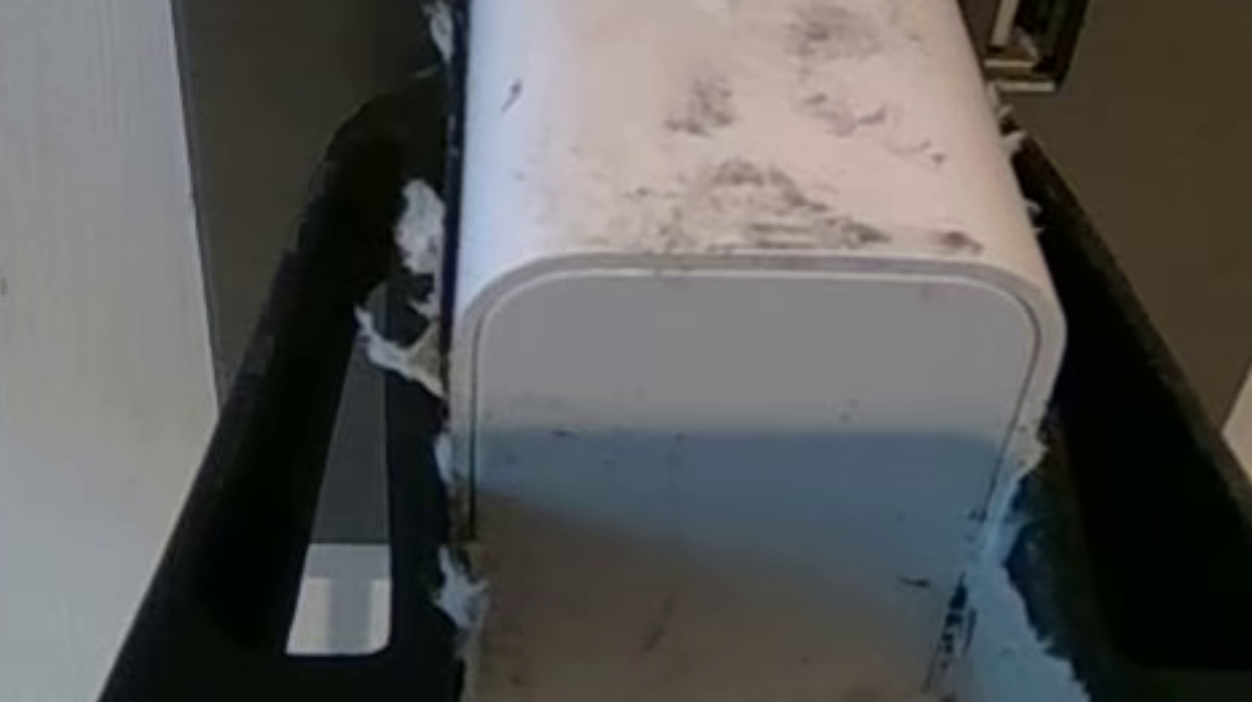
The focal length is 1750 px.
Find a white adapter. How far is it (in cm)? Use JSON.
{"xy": [754, 309], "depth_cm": 8.5}
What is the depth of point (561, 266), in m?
0.084
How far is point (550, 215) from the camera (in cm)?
8.5
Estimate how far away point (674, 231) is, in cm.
8.4
